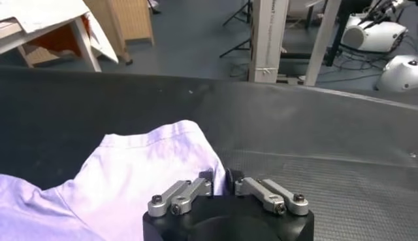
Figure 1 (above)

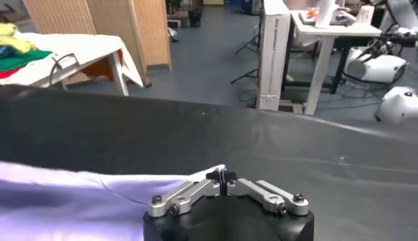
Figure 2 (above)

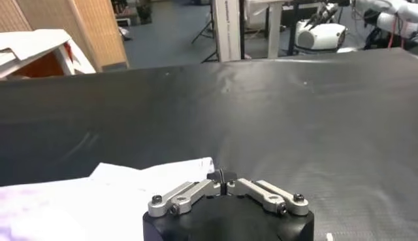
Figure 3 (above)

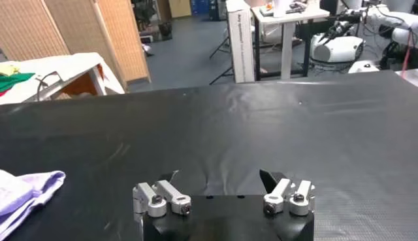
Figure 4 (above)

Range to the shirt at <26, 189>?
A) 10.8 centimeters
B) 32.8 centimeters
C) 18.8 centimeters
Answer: B
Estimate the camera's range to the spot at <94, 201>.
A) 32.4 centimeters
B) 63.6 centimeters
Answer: A
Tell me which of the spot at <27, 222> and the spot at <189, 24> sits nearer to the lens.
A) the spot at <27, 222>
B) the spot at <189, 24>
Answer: A
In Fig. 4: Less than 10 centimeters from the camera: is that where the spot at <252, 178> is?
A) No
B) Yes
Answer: A
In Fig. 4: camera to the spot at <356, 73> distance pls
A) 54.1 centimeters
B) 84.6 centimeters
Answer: A
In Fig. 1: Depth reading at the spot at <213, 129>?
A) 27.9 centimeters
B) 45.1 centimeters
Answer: A
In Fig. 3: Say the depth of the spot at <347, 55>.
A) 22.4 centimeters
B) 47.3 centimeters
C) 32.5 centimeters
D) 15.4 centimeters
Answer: B
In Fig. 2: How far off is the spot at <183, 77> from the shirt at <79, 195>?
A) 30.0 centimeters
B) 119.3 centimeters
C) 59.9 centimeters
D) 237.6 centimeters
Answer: D
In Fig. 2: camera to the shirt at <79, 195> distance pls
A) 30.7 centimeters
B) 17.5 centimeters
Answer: A
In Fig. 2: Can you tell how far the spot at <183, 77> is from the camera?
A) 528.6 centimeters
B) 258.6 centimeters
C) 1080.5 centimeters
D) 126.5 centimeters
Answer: B
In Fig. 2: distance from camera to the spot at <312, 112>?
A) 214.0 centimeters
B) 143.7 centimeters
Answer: B
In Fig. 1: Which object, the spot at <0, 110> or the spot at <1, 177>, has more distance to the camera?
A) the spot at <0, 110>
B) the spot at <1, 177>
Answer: A
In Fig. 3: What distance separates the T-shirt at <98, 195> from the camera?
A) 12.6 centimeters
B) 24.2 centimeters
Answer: B
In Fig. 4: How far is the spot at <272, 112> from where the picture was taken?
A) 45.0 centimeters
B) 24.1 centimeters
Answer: A
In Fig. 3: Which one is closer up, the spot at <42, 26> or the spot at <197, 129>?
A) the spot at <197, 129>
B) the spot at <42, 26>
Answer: A
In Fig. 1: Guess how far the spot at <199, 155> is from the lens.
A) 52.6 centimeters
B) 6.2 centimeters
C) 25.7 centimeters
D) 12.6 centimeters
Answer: C
